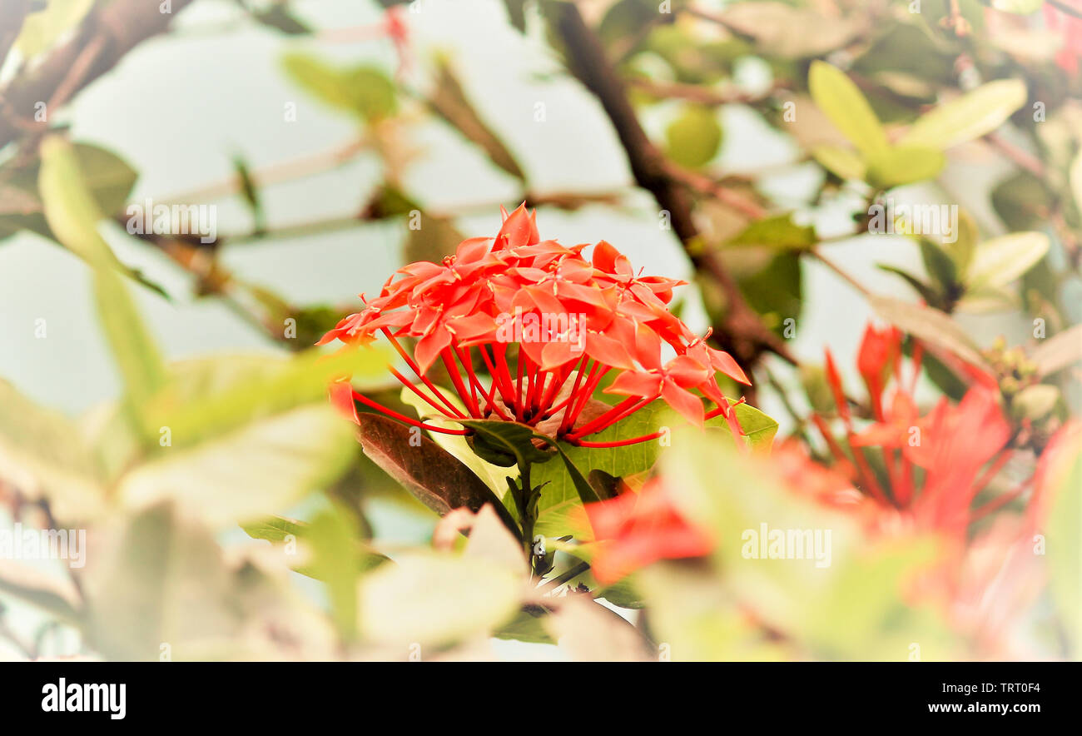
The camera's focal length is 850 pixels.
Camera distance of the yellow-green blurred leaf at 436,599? 20.0 centimeters
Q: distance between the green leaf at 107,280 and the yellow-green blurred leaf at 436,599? 10.0 centimeters
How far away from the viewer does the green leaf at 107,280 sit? 16.5 centimeters
